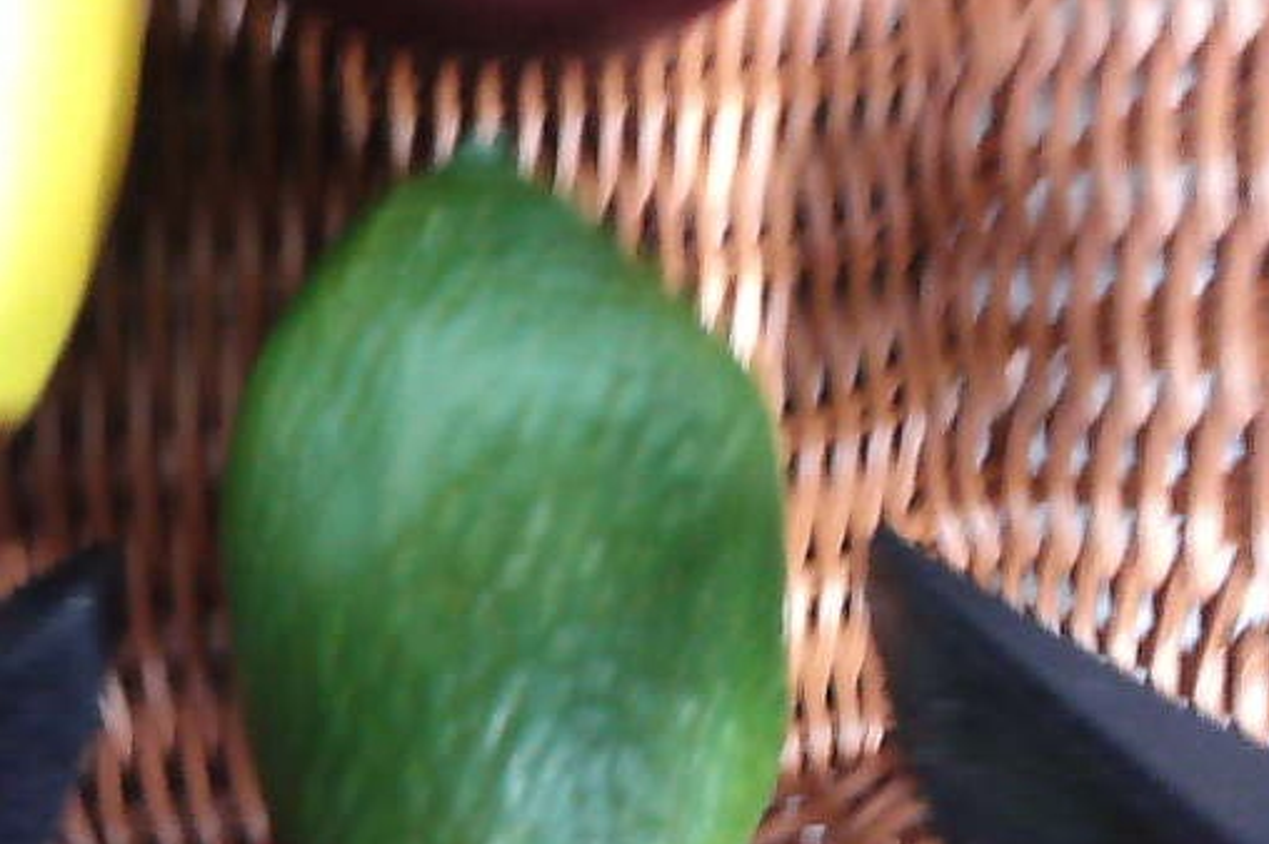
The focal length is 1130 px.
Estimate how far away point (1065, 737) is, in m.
0.084
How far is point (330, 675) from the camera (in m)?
0.099
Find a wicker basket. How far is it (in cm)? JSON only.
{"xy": [952, 171], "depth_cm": 14.5}
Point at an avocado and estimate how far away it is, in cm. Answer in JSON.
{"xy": [503, 513], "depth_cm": 9.6}
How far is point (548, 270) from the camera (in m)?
0.102
